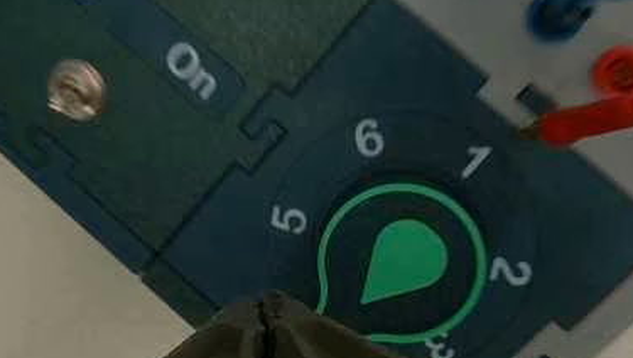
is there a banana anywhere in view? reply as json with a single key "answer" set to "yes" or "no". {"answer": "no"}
The surface at 83,127 is further than the surface at 281,338 by how much? 9.1 centimeters more distance.
Check: the green knob at 400,264 nearer than 32 centimeters to camera? yes
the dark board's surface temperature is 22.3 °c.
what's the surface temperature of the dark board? 22.3 °c
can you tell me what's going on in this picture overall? it's a close-up of a dark board with interlocking, puzzle-like edges, marked with white numbers around a green teardrop shape. there's a small shiny round thing on the left, and red and blue round parts at the upper right. the dark tip of what looks like a gripper pokes in at the bottom.
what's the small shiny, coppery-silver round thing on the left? it looks like a small round metallic piece, maybe a button or screw head, but it's too blurry to be sure.
